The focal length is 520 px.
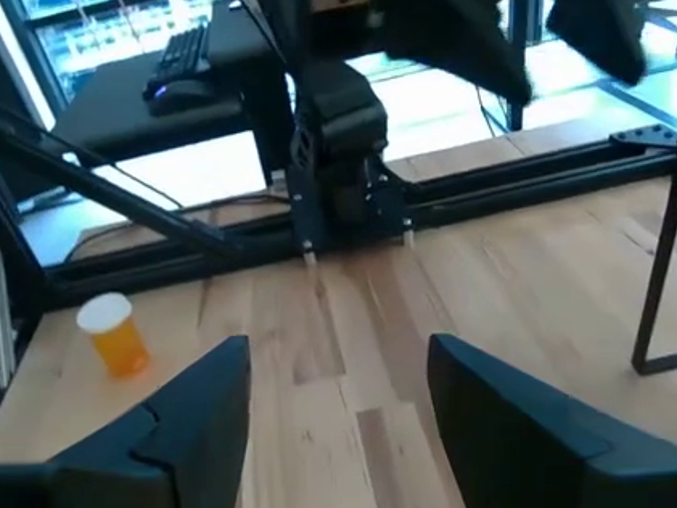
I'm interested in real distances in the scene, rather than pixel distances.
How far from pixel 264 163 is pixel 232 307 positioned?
1.479 ft

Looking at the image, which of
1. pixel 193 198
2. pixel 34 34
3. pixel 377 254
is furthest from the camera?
pixel 34 34

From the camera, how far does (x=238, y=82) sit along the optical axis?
840 millimetres

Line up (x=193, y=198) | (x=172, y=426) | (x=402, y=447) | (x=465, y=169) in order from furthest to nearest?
1. (x=193, y=198)
2. (x=465, y=169)
3. (x=402, y=447)
4. (x=172, y=426)

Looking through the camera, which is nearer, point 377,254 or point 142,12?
point 377,254

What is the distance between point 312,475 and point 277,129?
64.3 centimetres

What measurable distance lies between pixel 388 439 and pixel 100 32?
352.0 cm

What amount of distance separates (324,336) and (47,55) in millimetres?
3475

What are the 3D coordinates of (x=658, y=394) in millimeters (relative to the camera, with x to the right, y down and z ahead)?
(215, 95, 365)

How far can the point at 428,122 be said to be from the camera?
2.69m

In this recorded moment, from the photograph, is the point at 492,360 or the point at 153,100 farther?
the point at 153,100

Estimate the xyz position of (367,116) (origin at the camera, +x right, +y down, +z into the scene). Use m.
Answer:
(0.027, -0.133, 0.510)

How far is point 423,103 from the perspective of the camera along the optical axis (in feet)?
9.51

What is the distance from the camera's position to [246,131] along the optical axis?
87.3cm

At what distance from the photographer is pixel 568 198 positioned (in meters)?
0.58

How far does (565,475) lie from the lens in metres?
0.06

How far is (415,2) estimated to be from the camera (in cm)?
24.5

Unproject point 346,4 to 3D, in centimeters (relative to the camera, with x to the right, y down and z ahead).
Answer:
(0.3, -11.5, 24.3)

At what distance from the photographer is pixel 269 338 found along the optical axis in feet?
1.53

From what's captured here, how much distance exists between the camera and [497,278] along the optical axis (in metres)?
0.49

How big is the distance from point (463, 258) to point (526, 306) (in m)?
0.09

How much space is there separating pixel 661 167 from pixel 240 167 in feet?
2.02

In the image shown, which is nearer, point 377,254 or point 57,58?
point 377,254
